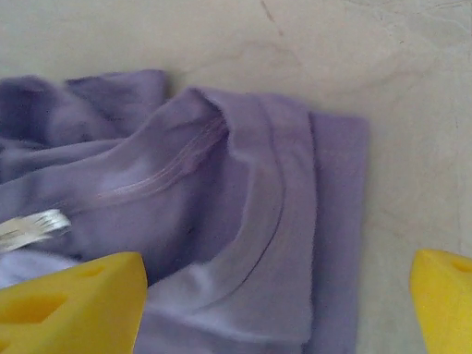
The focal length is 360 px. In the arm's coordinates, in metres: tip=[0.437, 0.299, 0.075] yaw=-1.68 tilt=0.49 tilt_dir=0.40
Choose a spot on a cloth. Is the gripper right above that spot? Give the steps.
Cloth: at (233, 189)
Spot straight below the gripper: (303, 228)
Offset right in the picture ≈ -0.026 m
Offset up in the picture ≈ 0.013 m
Picture right, in the arm's axes = (cos(yaw), sin(yaw)) = (cos(-1.68), sin(-1.68)) = (-0.109, -0.994)
Picture up, in the arm's axes = (-sin(yaw), cos(yaw)) = (0.994, -0.109)
Move = offset right · picture right + offset up · picture up = -0.026 · (-0.109, -0.994) + 0.013 · (0.994, -0.109) = (0.016, 0.024) m
New position = tip + move = (0.437, 0.299) + (0.016, 0.024) = (0.453, 0.323) m
Length of the move = √(0.016² + 0.024²) = 0.029 m
Lined up (within 0.02 m)? 0.029 ≥ 0.02, so no
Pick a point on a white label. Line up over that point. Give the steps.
White label: at (13, 234)
Spot straight below the gripper: (303, 228)
Offset right in the picture ≈ -0.103 m
Offset up in the picture ≈ -0.002 m
Picture right, in the arm's axes = (cos(yaw), sin(yaw)) = (cos(-1.68), sin(-1.68)) = (-0.109, -0.994)
Picture up, in the arm's axes = (-sin(yaw), cos(yaw)) = (0.994, -0.109)
Move = offset right · picture right + offset up · picture up = -0.103 · (-0.109, -0.994) + (-0.002) · (0.994, -0.109) = (0.009, 0.103) m
New position = tip + move = (0.437, 0.299) + (0.009, 0.103) = (0.446, 0.402) m
Length of the move = √(0.009² + 0.103²) = 0.103 m
Lined up before moving (within 0.02 m)? 0.103 ≥ 0.02, so no
